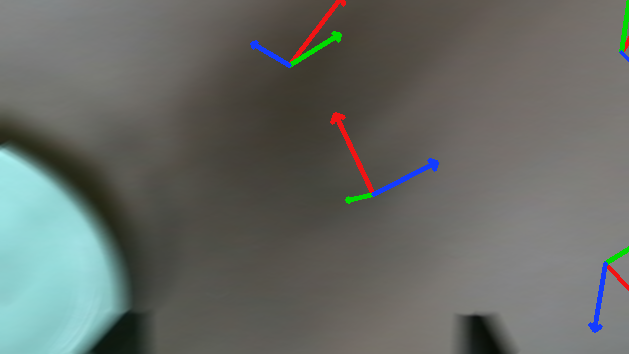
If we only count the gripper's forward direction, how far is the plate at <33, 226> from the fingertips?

around 3.8 inches

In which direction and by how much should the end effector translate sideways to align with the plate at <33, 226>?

left by 5.5 inches

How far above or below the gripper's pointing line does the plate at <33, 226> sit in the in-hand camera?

up by 0.1 inches

